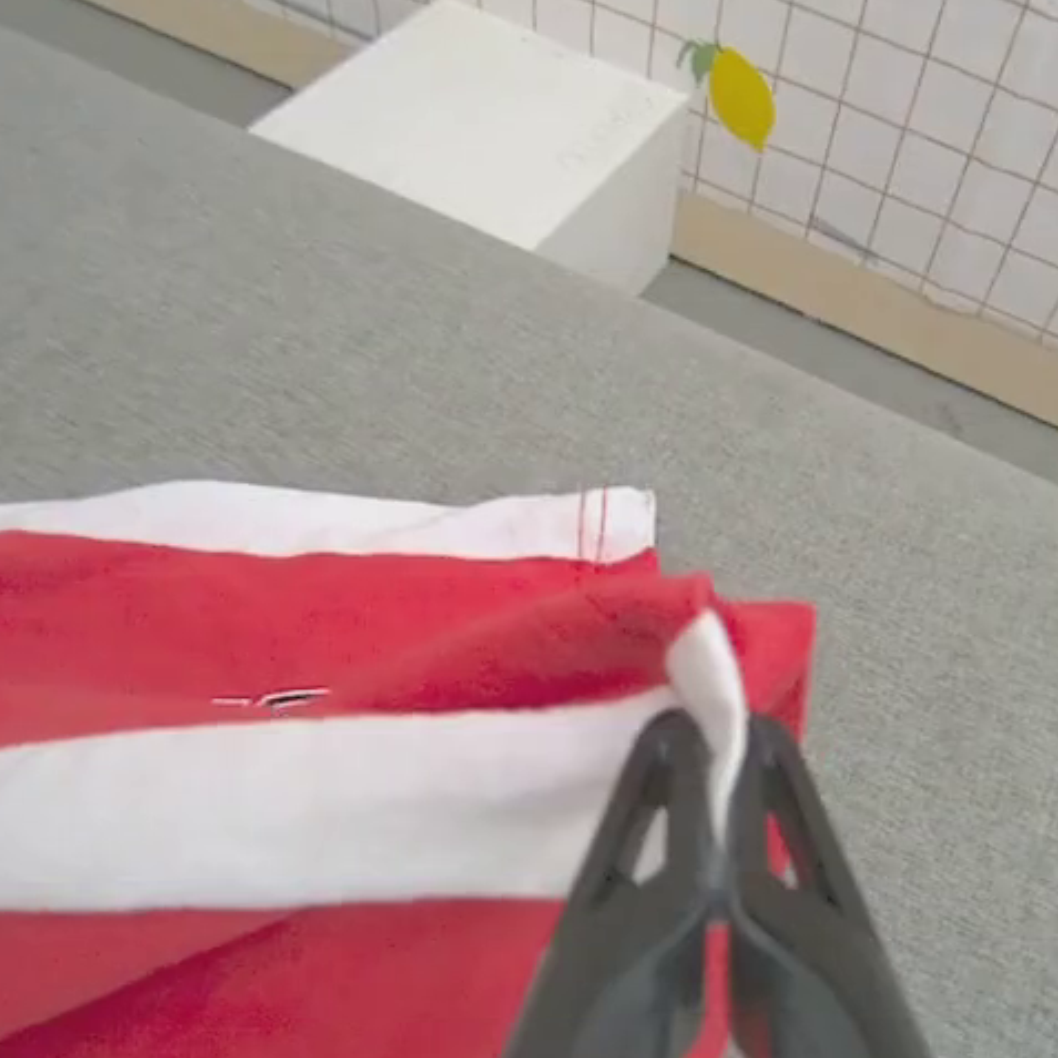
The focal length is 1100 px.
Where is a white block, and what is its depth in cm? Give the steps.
Location: (495, 127)
Opposite edges: (346, 61), (674, 201)
Size in pixels = √((674 − 346)² + (201 − 61)²) = 357 px
Actual size ≈ 25.3 cm
Depth = focal length × actual size / size in pixels = 1100 × 25.3 / 357 = 78.0 cm
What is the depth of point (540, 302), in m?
0.343
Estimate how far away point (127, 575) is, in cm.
24.6
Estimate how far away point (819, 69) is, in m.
0.740
